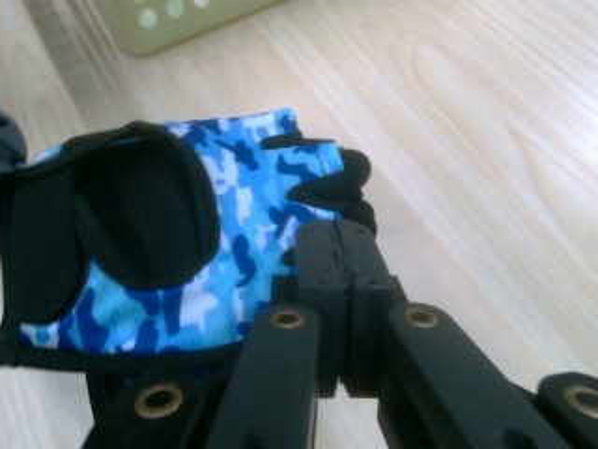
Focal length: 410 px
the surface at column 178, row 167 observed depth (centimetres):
11
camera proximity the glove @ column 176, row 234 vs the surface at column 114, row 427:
surface at column 114, row 427
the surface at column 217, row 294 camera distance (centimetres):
9
